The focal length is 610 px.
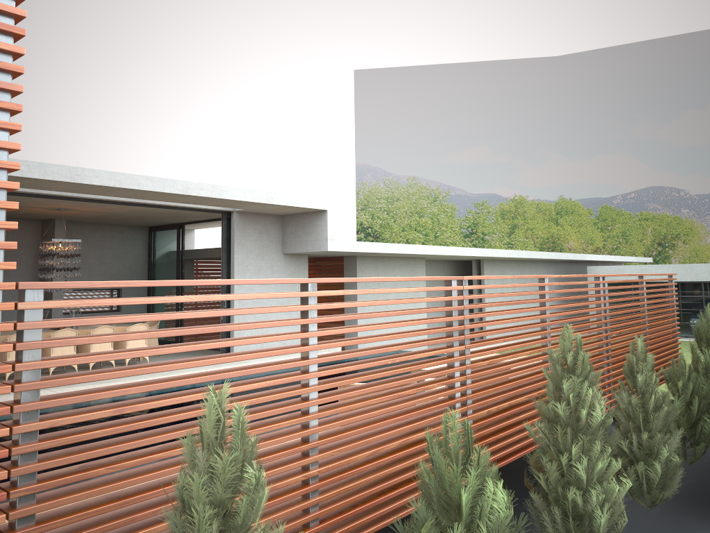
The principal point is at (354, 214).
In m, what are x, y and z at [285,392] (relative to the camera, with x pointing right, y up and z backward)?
(-0.42, -1.07, -3.71)

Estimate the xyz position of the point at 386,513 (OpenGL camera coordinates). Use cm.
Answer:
(23, -218, -447)

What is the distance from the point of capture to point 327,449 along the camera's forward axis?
4.01m

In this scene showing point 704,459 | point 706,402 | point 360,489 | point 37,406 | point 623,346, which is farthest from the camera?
point 704,459

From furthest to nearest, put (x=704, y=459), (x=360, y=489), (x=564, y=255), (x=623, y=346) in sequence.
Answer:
(x=564, y=255) → (x=704, y=459) → (x=623, y=346) → (x=360, y=489)

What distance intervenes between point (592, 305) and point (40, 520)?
2535 cm

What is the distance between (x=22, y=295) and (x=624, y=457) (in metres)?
5.99

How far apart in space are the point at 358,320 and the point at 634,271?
1345cm

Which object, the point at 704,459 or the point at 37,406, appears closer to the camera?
the point at 37,406

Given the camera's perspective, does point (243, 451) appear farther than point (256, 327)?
No

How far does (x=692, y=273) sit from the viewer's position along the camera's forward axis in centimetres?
2297

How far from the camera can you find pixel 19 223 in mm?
14762

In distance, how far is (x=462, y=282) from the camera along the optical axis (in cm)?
544

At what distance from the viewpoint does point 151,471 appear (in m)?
3.04

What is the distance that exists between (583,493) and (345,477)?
2089 mm

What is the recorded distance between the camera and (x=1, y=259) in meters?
2.60

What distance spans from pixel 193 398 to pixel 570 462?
311 centimetres

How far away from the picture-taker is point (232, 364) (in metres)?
12.7

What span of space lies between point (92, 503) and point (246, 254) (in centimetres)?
1105

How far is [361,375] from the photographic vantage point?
4303 millimetres

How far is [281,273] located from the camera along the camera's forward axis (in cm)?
1458

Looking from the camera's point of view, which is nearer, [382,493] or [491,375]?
[382,493]

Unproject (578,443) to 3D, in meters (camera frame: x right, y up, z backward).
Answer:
(1.77, -1.80, -4.84)
